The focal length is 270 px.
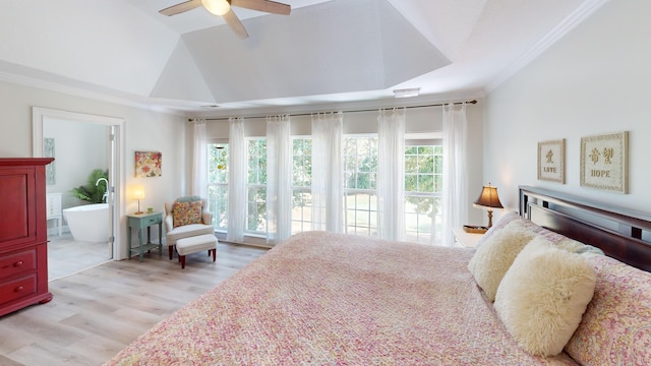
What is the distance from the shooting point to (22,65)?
258 cm

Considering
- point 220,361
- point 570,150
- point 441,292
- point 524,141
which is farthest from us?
point 524,141

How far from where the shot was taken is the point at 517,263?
1297 millimetres

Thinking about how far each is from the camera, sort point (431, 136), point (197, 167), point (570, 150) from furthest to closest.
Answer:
point (197, 167) > point (431, 136) > point (570, 150)

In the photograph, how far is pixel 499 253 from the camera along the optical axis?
1547 mm

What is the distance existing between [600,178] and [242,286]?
7.03 feet

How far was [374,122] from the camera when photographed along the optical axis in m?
4.13

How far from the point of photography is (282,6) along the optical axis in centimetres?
199

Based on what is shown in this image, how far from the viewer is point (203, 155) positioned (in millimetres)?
5113

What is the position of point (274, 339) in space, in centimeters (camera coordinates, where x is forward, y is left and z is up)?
(108, 21, -63)

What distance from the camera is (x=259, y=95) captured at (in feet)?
12.6

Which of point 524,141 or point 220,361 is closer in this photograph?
point 220,361

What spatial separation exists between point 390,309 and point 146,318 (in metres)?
2.54

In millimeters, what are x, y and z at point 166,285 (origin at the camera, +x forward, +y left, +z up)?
(3336, 1994, -1280)

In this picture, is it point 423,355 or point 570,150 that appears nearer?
point 423,355

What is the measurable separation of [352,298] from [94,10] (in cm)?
347

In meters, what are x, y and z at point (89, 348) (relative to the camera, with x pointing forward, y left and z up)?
(2.19, 1.95, -1.36)

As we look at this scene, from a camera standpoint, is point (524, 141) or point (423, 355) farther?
point (524, 141)

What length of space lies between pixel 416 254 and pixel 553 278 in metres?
1.12

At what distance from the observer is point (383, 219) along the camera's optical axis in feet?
13.1

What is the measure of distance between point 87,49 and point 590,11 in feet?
14.1

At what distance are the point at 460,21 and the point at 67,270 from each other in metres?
5.39

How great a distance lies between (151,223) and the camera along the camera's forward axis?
428 cm
